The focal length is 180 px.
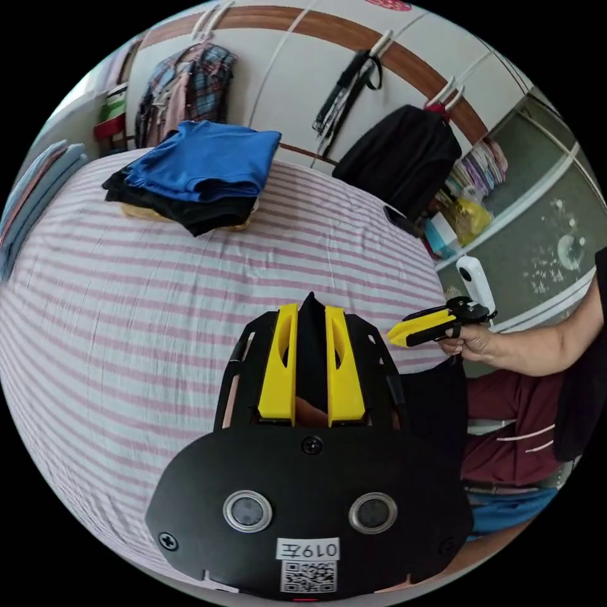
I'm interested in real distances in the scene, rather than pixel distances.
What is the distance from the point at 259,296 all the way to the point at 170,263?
0.172 m

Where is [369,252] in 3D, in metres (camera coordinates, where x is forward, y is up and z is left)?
(0.438, 0.152, -0.165)

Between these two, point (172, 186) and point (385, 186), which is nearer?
point (172, 186)

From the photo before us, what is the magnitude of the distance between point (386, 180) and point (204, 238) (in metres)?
1.318

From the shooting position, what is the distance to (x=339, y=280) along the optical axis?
1.198 feet

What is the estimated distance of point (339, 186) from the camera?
0.531m

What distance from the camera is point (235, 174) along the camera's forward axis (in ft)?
0.688

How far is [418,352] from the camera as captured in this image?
0.387 metres

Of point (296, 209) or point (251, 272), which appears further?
point (296, 209)

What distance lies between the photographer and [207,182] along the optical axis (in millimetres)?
196

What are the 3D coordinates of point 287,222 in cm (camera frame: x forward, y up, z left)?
(37.6, 20.1, 4.5)

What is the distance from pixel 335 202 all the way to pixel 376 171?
899mm

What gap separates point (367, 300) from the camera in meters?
0.376

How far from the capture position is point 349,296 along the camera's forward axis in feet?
1.175

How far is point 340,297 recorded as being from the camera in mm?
349

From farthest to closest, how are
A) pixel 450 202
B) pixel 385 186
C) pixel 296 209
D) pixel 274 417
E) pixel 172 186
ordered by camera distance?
pixel 450 202
pixel 385 186
pixel 296 209
pixel 172 186
pixel 274 417

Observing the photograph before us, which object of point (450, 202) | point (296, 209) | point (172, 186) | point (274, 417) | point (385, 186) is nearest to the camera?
point (274, 417)

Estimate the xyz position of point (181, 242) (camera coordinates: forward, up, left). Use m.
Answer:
(0.265, 0.125, 0.232)

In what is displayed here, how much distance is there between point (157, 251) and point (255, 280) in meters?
0.195

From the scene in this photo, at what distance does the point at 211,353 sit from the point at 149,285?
0.520 feet

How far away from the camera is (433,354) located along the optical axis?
409 millimetres

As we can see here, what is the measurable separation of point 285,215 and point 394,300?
334 millimetres

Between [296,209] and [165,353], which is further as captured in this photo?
[296,209]
